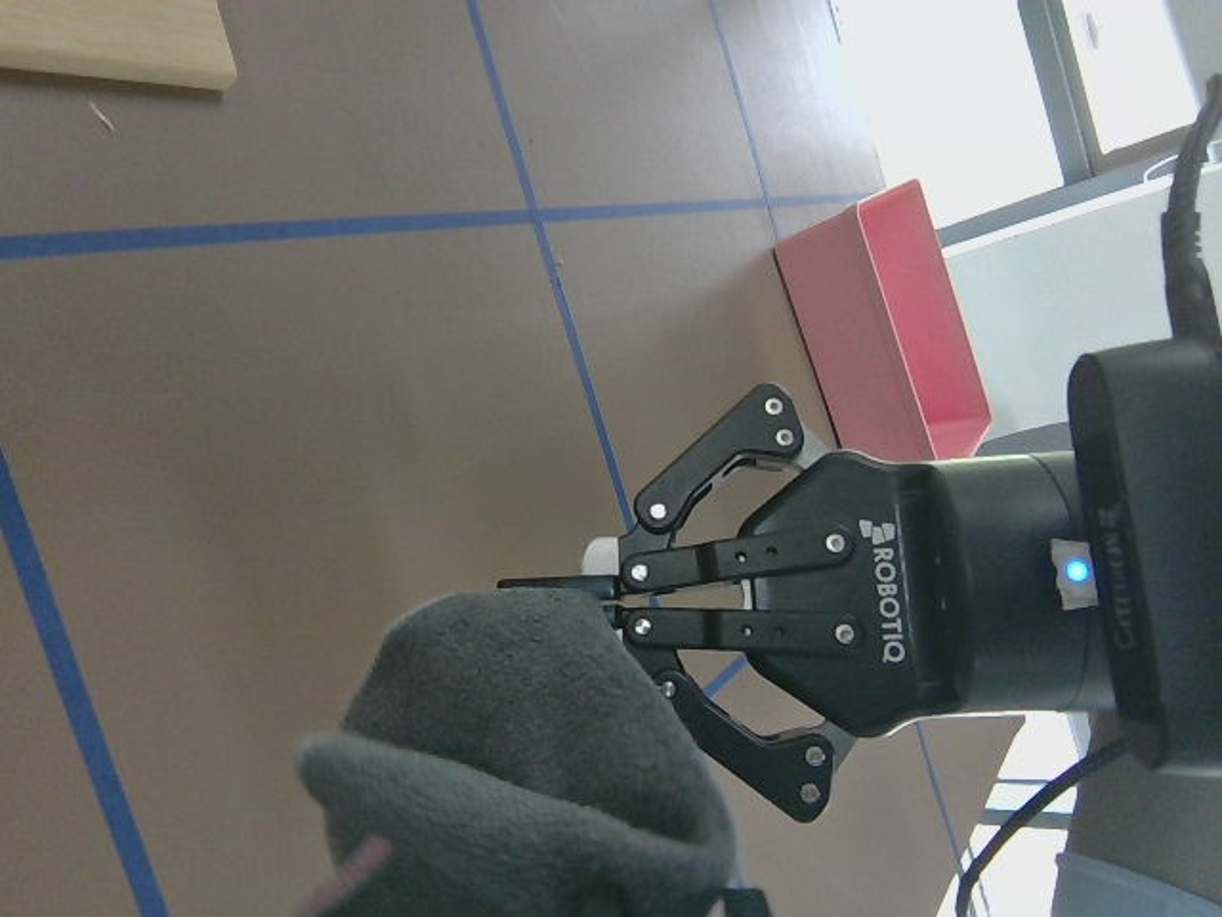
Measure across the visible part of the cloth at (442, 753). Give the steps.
Real span: about 8.2 cm
Edge pixels: (300, 753), (699, 753)
Span in the image = 699 - 300 = 399 px
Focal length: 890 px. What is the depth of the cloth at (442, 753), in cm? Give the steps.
Depth = focal length * real span / span in the image = 890 * 8.2 / 399 = 18.3 cm
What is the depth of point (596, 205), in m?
0.722
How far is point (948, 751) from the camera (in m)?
1.074
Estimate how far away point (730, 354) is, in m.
0.847
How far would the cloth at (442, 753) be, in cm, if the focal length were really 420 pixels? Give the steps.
Depth = focal length * real span / span in the image = 420 * 8.2 / 399 = 8.6 cm
